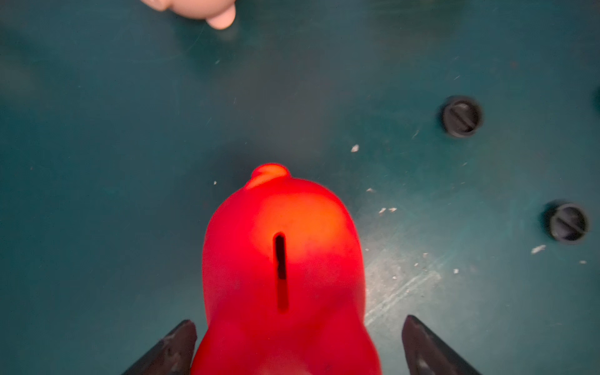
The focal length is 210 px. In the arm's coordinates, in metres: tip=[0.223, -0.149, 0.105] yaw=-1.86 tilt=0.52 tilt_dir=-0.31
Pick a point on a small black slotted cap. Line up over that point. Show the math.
Small black slotted cap: at (461, 112)
Where the gripper would land: (297, 312)
Offset right in the image ≈ 0.151 m
Offset up in the image ≈ 0.124 m
Image right, in the arm's axes = (cos(yaw), sin(yaw)) = (cos(-1.86), sin(-1.86)) = (-0.285, -0.958)
Image up, in the arm's axes = (-sin(yaw), cos(yaw)) = (0.958, -0.285)
Move = offset right × image right + offset up × image up = 0.151 × (-0.285, -0.958) + 0.124 × (0.958, -0.285) = (0.076, -0.180) m
New position = tip + move = (0.223, -0.149) + (0.076, -0.180) = (0.299, -0.329) m
Distance to move = √(0.076² + (-0.180)²) = 0.195 m
Already lined up (within 0.02 m)? 0.195 ≥ 0.02, so no
